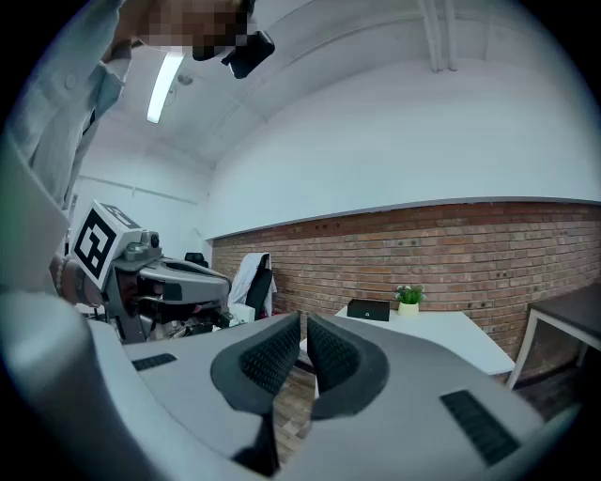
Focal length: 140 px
What's the depth of point (218, 182) in this frame? Answer in cm. Roughly is fine. Write numbers in words.
two hundred fifty-three centimetres
How do point (427, 280) and point (340, 141) compare, which is closer to the camera?
point (427, 280)
how far away is point (361, 287) from the camera in this shot
Answer in cm. Roughly is fine. Write numbers in words.
one hundred one centimetres
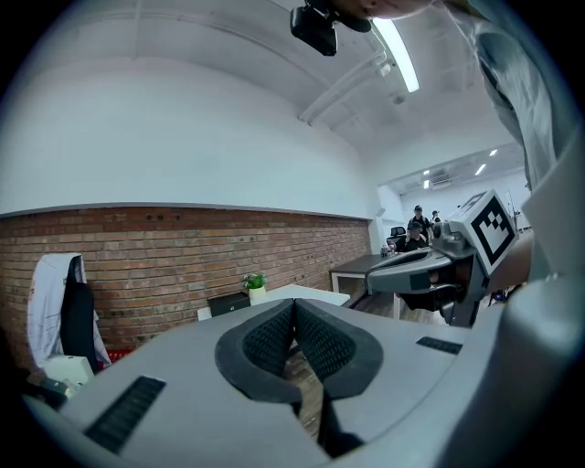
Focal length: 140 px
What's the depth of point (313, 356) in this frame? Answer in cm. Roughly is fine. Write numbers in words.
eight centimetres
How do point (305, 254) and point (284, 328) compare, which is closer to the camera?
point (284, 328)
how far away is point (367, 245) from the camera in this shot
Answer in cm. Roughly is fine. Write numbers in words.
two hundred ninety centimetres
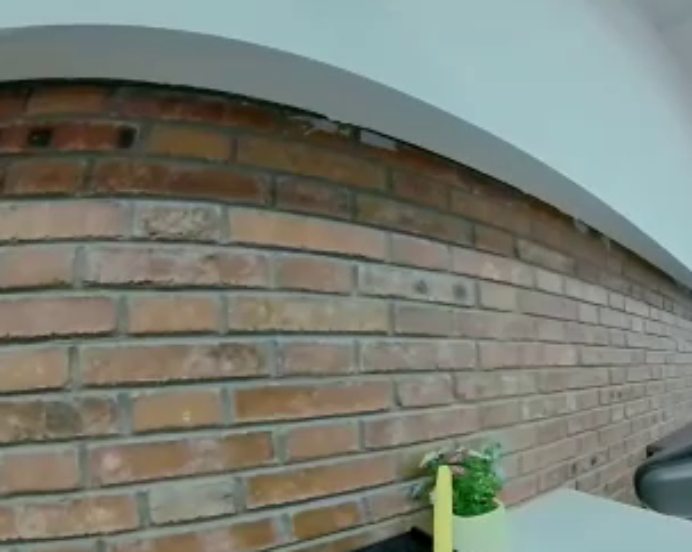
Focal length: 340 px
What's the depth of point (156, 414) in this frame? Answer in cm. Roughly is fine. Write numbers in words.
forty-one centimetres
How do point (126, 486) and point (421, 67) compare, which is closer to the camera?
point (126, 486)
how far away is point (654, 530) from the camera in this shot
Answer in cm. Roughly is fine. Write numbers in words.
thirty-five centimetres
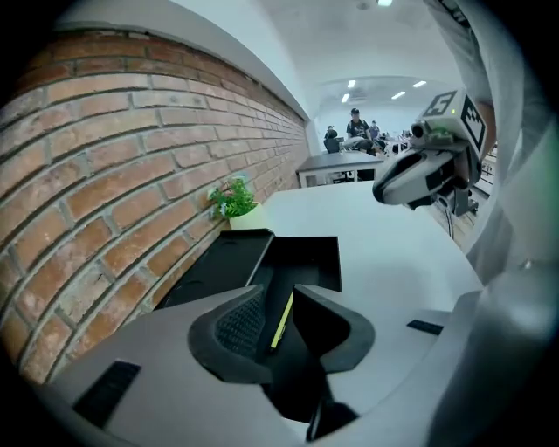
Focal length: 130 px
What's the depth of point (224, 114) in this frame? Answer in cm. Roughly is fine. Write numbers in words.
forty-one centimetres
How do point (296, 106) and point (261, 103) compare, which is closer to the camera?
point (261, 103)
how far away is point (295, 106) from the camera in this shot
Answer in cm. Roughly is fine. Write numbers in words.
one hundred thirty-five centimetres
